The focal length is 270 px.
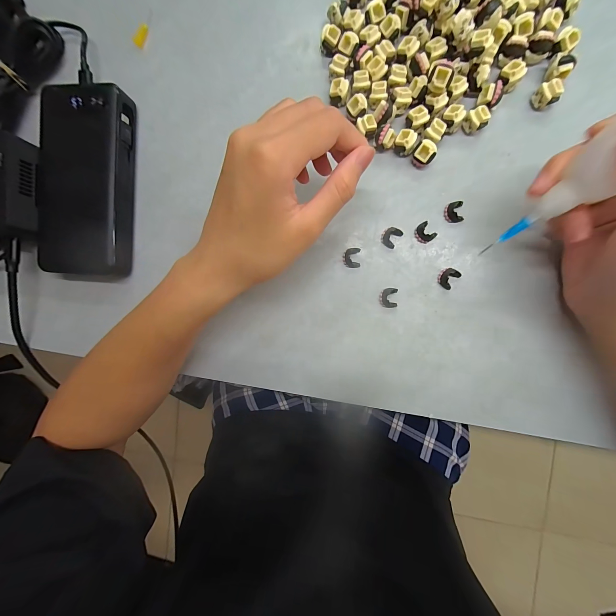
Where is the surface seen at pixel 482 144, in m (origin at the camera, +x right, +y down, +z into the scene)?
(0.136, -0.128, 0.210)

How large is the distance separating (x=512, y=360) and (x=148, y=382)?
283 millimetres

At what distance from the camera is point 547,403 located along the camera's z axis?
210mm

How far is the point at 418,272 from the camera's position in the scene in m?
0.218

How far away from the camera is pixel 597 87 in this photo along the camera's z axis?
19.8 cm

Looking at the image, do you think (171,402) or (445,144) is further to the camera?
(171,402)

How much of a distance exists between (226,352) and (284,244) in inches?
4.83

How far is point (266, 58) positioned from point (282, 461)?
0.445 m

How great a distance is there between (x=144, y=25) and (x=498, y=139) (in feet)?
1.035

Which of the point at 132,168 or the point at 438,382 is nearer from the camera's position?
the point at 438,382

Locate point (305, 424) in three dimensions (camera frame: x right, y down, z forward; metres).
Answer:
(-0.005, 0.183, 0.421)

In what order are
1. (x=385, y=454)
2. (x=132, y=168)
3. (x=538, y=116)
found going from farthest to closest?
(x=385, y=454) → (x=132, y=168) → (x=538, y=116)

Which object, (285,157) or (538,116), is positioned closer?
(285,157)

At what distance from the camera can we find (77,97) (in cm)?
21.8

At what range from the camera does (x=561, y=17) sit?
7.45 inches

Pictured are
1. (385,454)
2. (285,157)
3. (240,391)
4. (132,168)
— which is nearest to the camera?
(285,157)

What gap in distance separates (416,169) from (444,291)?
0.100 meters

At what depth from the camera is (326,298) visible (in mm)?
228

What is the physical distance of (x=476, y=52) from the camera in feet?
0.611

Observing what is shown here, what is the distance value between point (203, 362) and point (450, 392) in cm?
20.7

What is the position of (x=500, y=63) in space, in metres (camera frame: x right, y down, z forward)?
(0.144, -0.183, 0.201)

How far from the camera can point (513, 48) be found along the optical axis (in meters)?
0.194

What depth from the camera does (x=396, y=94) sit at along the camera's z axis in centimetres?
20.2
